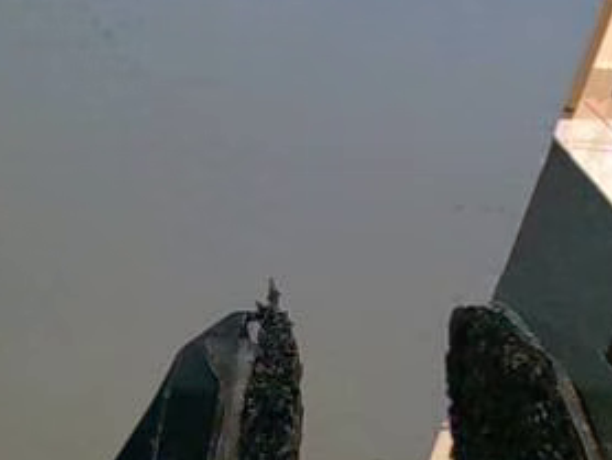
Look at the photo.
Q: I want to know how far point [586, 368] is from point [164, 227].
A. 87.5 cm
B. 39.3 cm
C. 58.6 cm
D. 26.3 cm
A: B
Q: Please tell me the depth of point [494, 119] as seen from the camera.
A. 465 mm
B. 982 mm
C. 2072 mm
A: A
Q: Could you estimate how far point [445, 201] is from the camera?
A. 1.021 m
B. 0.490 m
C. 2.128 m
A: B
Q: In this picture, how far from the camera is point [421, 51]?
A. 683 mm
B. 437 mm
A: B
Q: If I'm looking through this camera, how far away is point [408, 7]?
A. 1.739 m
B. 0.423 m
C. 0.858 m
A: B
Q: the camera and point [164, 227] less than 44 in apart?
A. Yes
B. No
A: A
